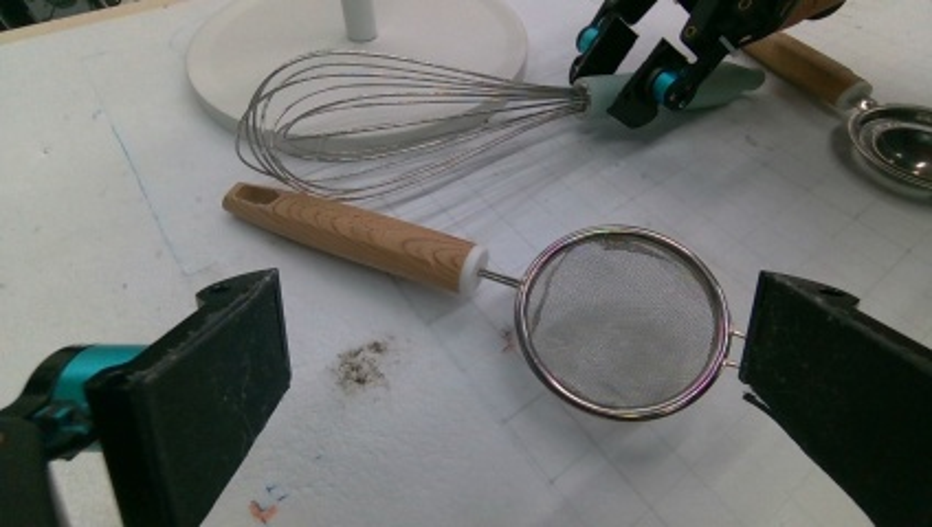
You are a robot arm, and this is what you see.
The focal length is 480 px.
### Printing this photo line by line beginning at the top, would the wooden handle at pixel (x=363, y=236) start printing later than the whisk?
yes

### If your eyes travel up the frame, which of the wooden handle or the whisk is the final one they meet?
the whisk

